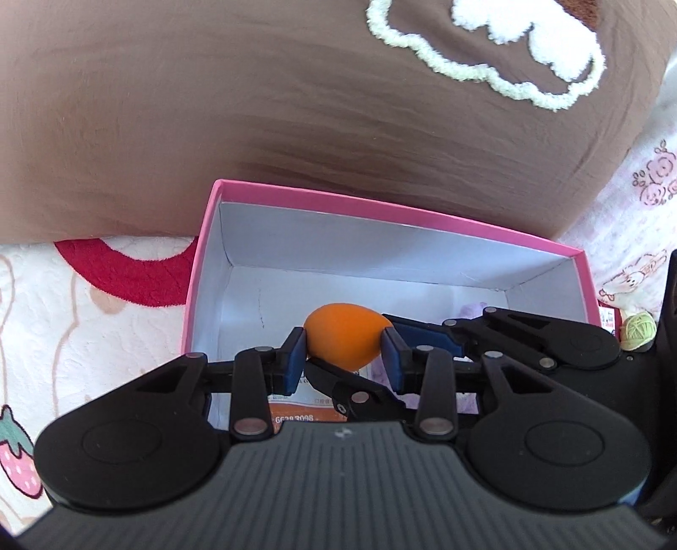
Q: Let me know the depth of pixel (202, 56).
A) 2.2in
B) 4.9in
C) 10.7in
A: B
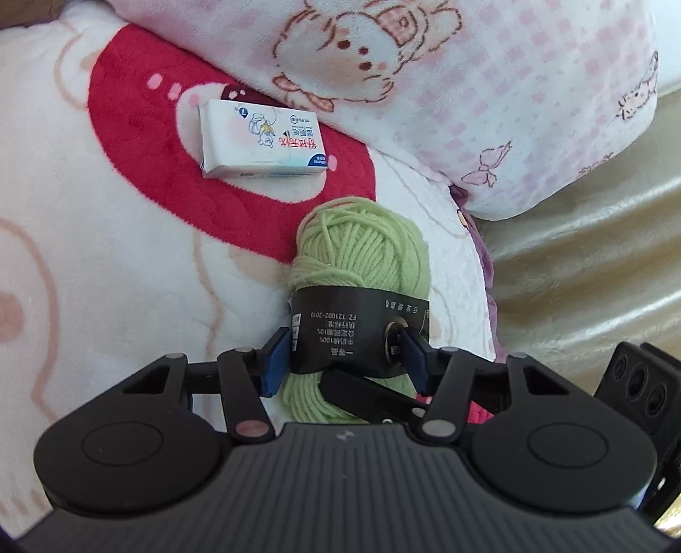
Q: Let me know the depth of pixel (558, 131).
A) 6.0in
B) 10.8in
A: B
